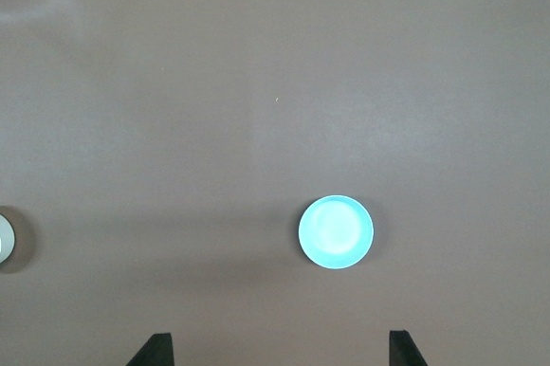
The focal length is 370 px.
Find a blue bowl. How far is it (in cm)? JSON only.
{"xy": [336, 226], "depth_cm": 61.0}
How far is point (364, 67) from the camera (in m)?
0.590
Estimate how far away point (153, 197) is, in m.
0.611
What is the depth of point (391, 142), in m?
0.603
